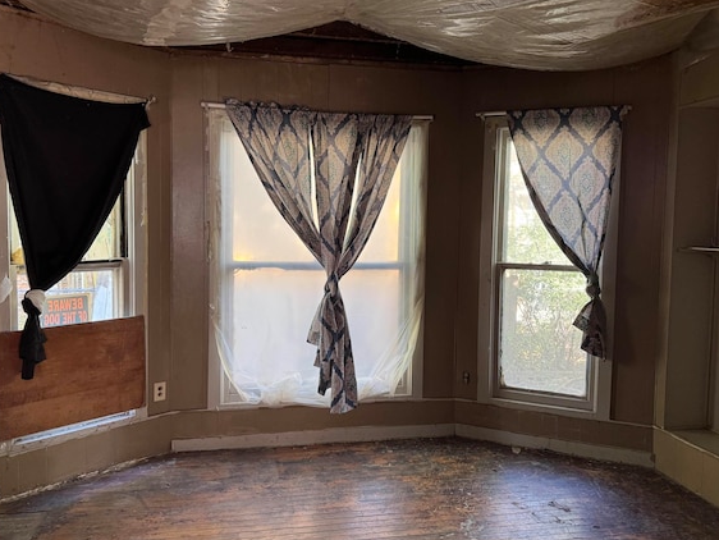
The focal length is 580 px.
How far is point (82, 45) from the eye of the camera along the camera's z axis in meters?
3.10

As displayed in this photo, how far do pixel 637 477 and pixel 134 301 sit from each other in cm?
313

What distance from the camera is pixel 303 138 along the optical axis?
11.9ft

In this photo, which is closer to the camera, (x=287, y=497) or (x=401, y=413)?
(x=287, y=497)

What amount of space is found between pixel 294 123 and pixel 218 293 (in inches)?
46.2

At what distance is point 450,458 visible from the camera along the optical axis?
12.0ft

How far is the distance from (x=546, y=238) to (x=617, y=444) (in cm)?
135

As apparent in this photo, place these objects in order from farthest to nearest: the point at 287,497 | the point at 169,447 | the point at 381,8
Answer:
the point at 169,447 → the point at 287,497 → the point at 381,8

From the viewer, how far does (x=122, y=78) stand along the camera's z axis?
10.7 feet

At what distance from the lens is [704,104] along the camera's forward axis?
128 inches

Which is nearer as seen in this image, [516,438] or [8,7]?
[8,7]

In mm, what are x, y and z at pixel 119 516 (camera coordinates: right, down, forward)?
(-1183, 1213, 2875)

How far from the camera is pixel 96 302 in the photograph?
3325 millimetres

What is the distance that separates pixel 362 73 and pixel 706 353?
2.72m

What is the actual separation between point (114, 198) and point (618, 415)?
3.27m

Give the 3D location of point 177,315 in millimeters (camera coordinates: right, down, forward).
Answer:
(-1137, 282, 3608)

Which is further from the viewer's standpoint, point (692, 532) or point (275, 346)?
point (275, 346)

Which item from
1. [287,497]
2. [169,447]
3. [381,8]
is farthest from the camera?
[169,447]

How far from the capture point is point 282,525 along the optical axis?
282 centimetres

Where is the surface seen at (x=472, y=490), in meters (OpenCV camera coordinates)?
(0.62, 1.22, 3.23)

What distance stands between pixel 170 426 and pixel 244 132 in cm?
190

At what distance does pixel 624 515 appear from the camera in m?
2.99

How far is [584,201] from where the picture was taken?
3.53 m
